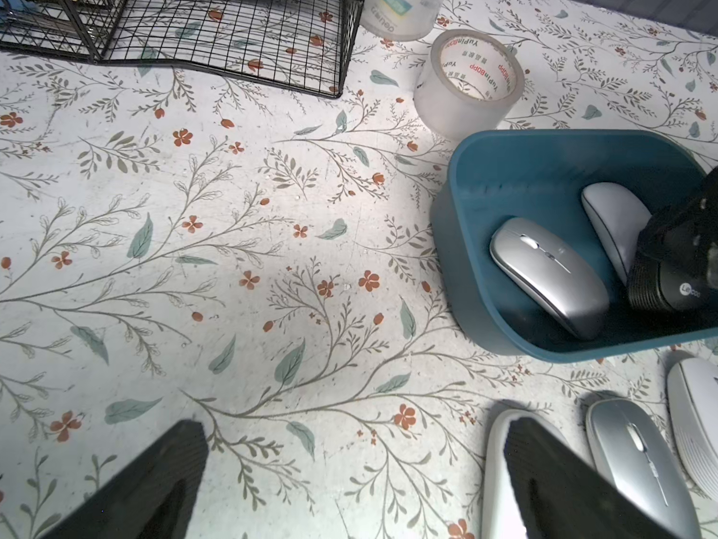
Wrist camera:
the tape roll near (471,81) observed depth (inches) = 14
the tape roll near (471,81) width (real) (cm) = 9
